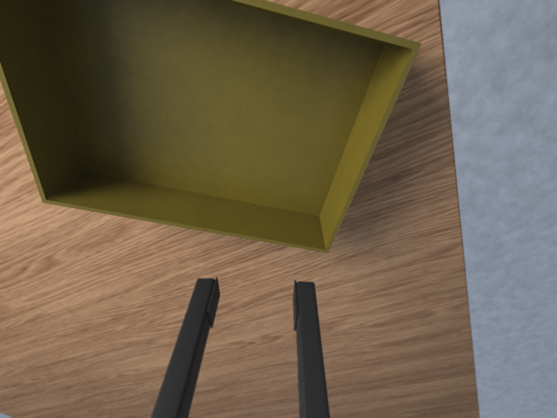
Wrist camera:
Which one is closer up, pixel <526, 232> or pixel <117, 51>? Answer: pixel <117, 51>
What is the depth value of the tray near <200, 111> (centimeters)? Digits only. Answer: 18.3
Between pixel <222, 158> and pixel <60, 302>, which is further from where the shot was taken? Answer: pixel <60, 302>
Depth reading at pixel <165, 366> (centimeters)? Digits only. Answer: 39.8
Compute the norm of the vector from pixel <183, 263> to the tray near <200, 111>. Give it in centimeters. Digits only. Answer: 15.9
distance pixel <222, 158> and pixel <215, 25>
Give it in centimeters. Digits only. Answer: 8.3
Is pixel <183, 263> further away from the camera than pixel <215, 25>? Answer yes or no. Answer: yes
